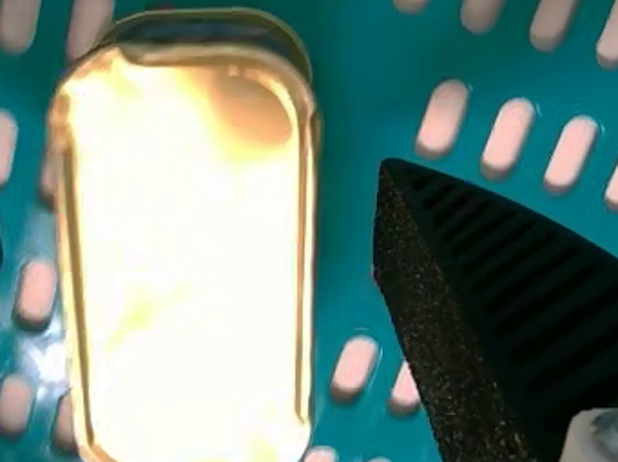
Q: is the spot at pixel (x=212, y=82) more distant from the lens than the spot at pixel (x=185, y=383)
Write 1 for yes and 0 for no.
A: 0
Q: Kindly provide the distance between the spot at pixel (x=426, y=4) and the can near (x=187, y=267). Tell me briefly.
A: Straight line: 0.087 meters.
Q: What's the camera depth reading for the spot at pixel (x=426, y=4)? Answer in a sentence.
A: I'd say 0.171 meters.
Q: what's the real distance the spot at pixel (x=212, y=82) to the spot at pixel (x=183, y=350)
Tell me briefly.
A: Roughly 0.056 meters in a straight line.
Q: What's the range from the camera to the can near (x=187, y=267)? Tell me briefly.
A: Depth: 0.140 meters.
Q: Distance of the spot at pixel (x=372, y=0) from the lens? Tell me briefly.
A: Depth: 0.170 meters.
